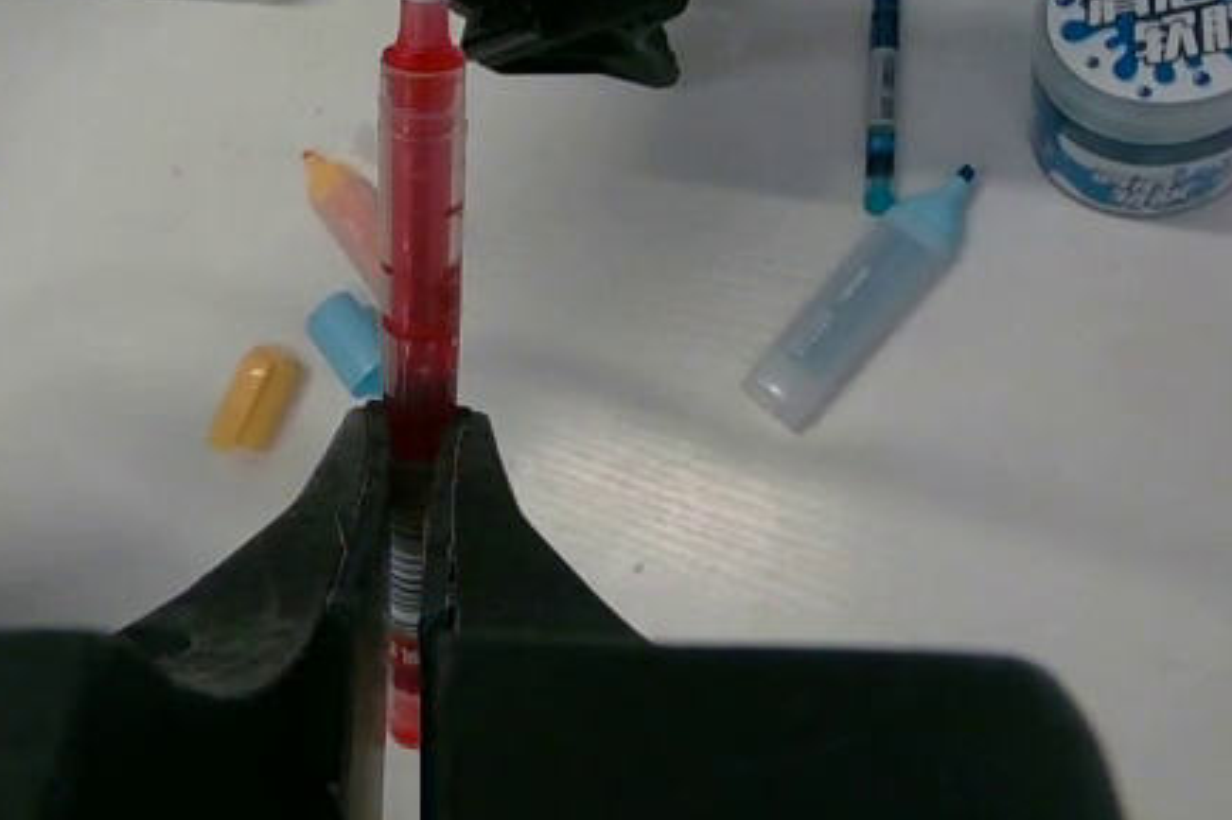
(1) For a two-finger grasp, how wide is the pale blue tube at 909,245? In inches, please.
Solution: Approx. 1.0 in
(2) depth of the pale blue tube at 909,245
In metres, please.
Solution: Approx. 0.359 m
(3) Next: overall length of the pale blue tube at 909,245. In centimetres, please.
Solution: Approx. 10.2 cm
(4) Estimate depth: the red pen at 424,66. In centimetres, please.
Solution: Approx. 11.4 cm
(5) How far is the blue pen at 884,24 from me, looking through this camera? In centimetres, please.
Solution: Approx. 38.8 cm
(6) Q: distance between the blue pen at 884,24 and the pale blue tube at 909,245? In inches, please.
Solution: Approx. 3.3 in
